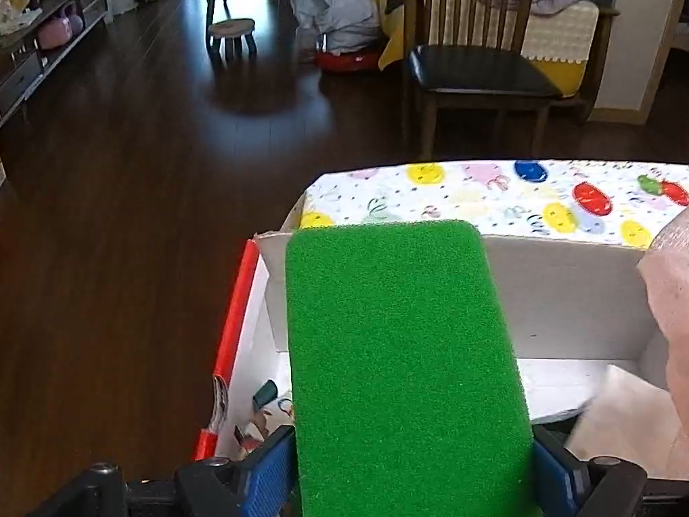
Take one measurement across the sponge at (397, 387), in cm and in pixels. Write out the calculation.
Physical span ≈ 6.3 cm
Edge pixels: (292, 398), (519, 375)
Span in the image = √((519 - 292)² + (398 - 375)²) = 228 px
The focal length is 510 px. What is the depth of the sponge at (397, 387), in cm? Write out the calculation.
Depth = focal length · physical span / span in the image = 510 · 6.3 / 228 = 14.1 cm
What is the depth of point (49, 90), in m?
2.251
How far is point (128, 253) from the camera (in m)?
1.432
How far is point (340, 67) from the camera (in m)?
2.193
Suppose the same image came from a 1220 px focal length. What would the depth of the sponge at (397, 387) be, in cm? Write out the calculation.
Depth = focal length · physical span / span in the image = 1220 · 6.3 / 228 = 33.7 cm
